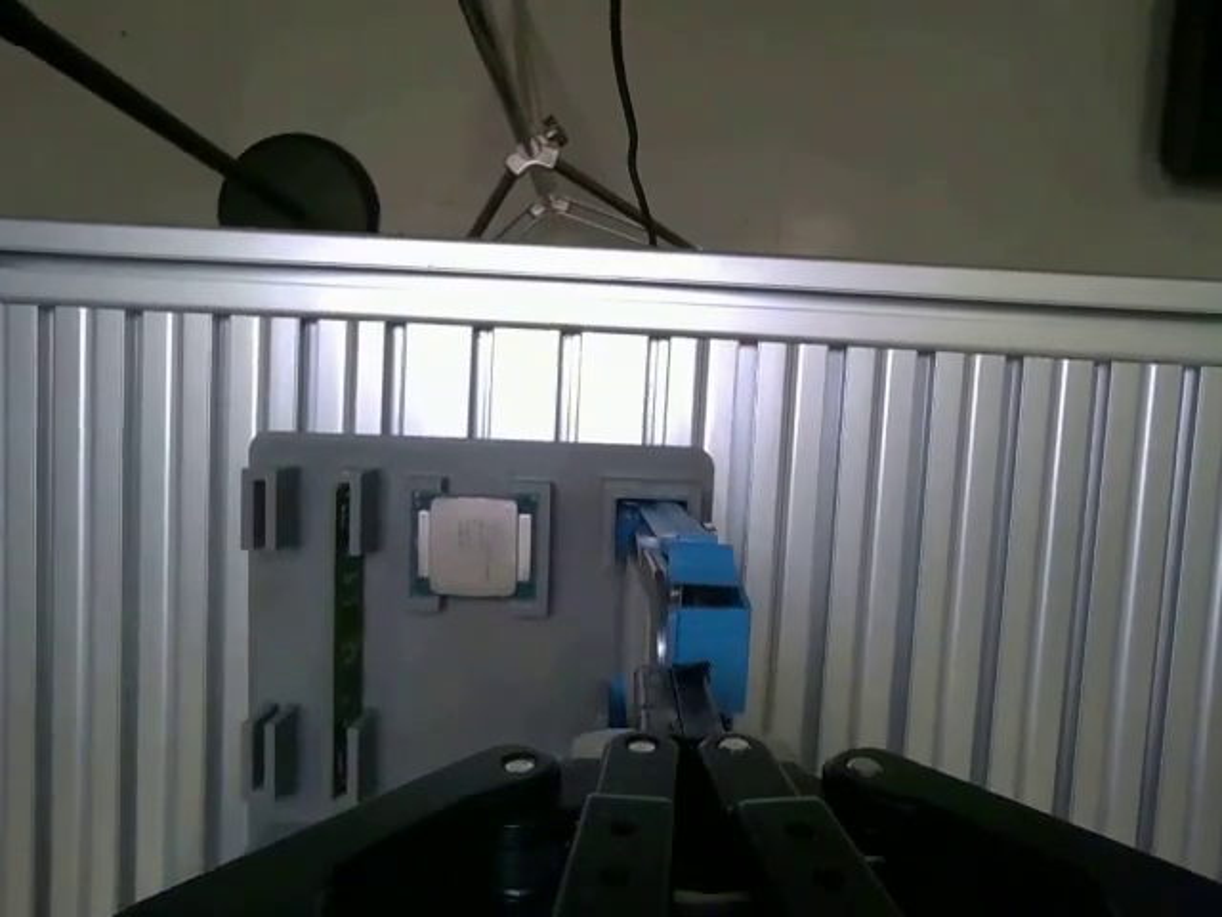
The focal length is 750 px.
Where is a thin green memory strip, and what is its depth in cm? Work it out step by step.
Pixel: (350, 568)
Endpoints: (348, 484), (348, 788)
Apparent size = 788 − 484 = 304 px
True size ≈ 13.1 cm
Distance from the camera = focal length × true size ÷ apparent size = 750 × 13.1 ÷ 304 = 32.3 cm
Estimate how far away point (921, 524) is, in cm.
34.1
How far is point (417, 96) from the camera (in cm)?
116.6
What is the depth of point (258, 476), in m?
0.310
